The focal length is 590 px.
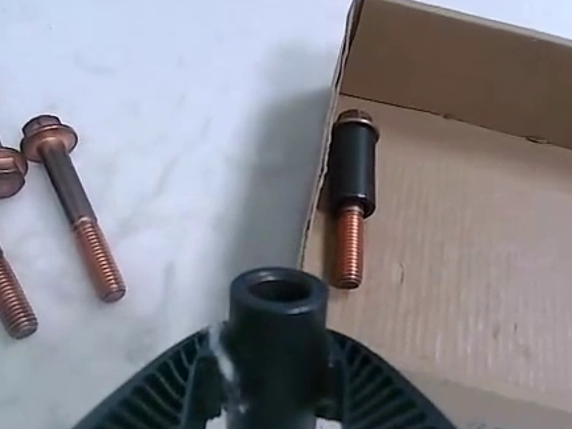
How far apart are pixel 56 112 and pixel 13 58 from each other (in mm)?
37

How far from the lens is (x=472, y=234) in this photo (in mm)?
248

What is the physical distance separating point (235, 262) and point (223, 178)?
4.0 cm

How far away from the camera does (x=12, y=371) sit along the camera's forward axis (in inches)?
7.44

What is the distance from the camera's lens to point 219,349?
0.118 m

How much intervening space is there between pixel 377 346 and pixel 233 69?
5.84 inches

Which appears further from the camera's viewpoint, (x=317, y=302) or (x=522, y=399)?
(x=522, y=399)

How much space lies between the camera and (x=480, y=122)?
26.9 cm

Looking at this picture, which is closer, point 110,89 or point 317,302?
point 317,302

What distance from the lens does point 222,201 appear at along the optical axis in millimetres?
239

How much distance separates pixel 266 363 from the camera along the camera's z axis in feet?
0.367

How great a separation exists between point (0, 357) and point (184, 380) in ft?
0.358

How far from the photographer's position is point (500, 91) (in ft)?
0.831

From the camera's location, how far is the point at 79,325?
0.201m

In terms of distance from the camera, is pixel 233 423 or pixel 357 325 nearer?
pixel 233 423

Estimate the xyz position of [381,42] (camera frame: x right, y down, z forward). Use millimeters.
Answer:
(38, -69, 245)

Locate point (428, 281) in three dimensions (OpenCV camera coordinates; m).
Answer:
(0.056, 0.026, 0.231)
